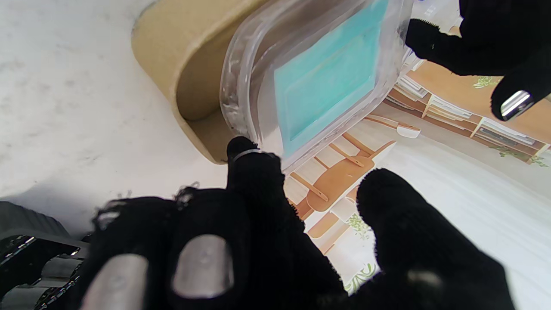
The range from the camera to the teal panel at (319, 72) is sixteen centimetres.
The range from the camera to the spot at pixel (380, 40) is eighteen centimetres.
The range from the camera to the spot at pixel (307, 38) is thirteen centimetres.
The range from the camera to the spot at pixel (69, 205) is eighteen centimetres.
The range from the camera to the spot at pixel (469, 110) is sixty centimetres.
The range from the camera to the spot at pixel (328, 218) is forty-four centimetres.
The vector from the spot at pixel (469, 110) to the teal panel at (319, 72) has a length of sixty-six centimetres.
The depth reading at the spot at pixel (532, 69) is twelve centimetres.
